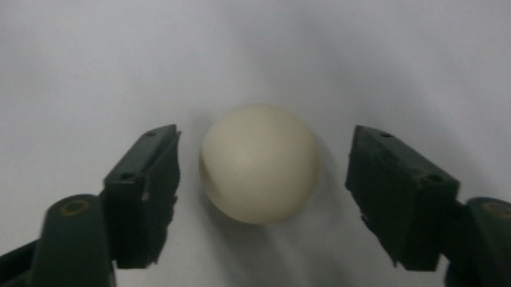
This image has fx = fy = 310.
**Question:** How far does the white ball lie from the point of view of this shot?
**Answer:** 8.8 centimetres

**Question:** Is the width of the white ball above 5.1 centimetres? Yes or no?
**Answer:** no

